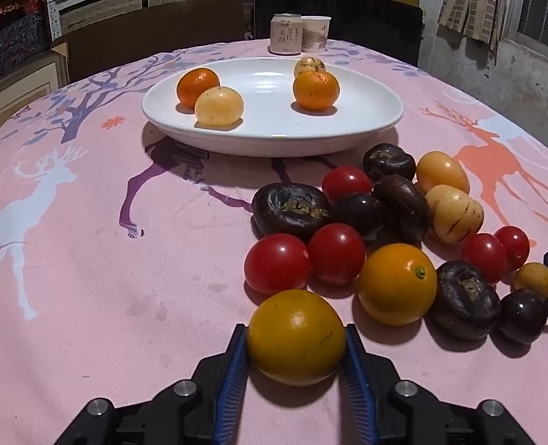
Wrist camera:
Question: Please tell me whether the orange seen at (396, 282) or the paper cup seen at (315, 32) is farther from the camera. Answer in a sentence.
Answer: In terms of distance to the camera, between the orange seen at (396, 282) and the paper cup seen at (315, 32) the larger belongs to the paper cup.

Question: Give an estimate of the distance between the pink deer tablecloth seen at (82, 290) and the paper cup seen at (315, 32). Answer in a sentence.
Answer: The real-world distance between the pink deer tablecloth seen at (82, 290) and the paper cup seen at (315, 32) is approximately 0.624 m.

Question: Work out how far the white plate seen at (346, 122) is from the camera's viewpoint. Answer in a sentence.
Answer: From where the picture was taken, the white plate seen at (346, 122) is about 0.276 m away.

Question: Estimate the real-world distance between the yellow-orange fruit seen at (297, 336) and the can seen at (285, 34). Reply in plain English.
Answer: Straight-line distance, the yellow-orange fruit seen at (297, 336) to the can seen at (285, 34): 0.591 m.

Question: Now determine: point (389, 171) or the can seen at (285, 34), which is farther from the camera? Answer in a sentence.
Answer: In this photo, of point (389, 171) and the can seen at (285, 34), the more distant one is the can seen at (285, 34).

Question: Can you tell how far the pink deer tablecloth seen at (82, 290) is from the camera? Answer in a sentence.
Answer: Relative to the camera, the pink deer tablecloth seen at (82, 290) sits at a depth of 0.138 m.

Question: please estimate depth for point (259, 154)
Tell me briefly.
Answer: The z-distance from the camera to point (259, 154) is 0.203 m.

